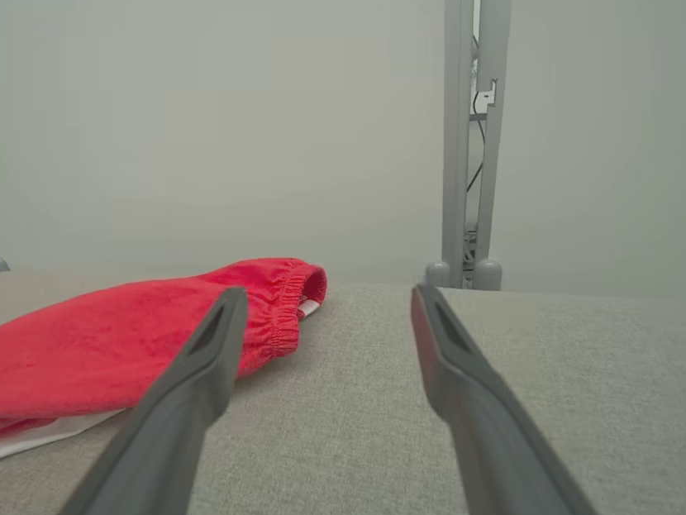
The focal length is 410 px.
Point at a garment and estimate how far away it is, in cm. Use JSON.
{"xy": [69, 364], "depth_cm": 23.8}
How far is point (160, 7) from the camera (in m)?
0.553
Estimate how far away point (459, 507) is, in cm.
17.8
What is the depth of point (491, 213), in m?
0.595
